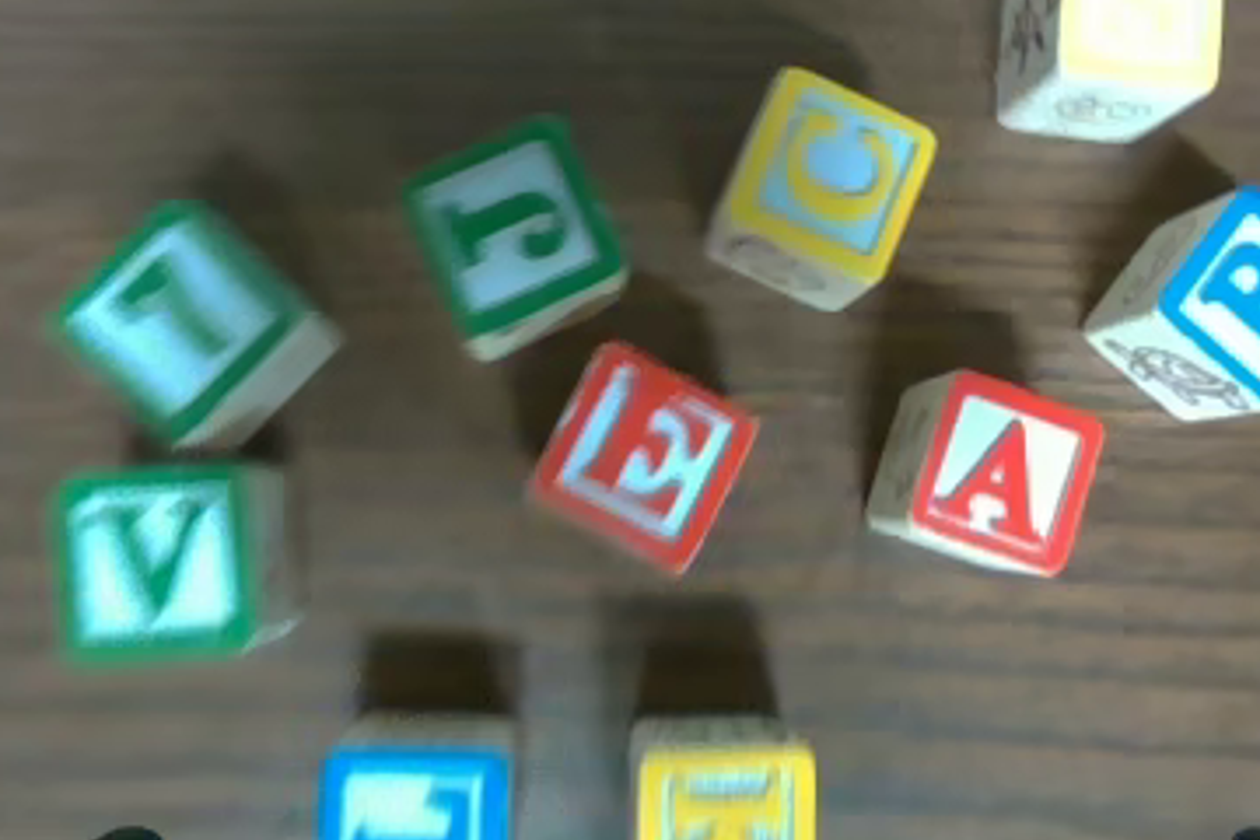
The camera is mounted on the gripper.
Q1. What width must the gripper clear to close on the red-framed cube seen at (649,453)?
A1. Something like 3.0 cm.

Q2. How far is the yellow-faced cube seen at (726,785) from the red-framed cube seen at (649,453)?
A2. The distance is about 5.7 cm.

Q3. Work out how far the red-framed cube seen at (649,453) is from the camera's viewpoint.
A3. Around 19.1 cm.

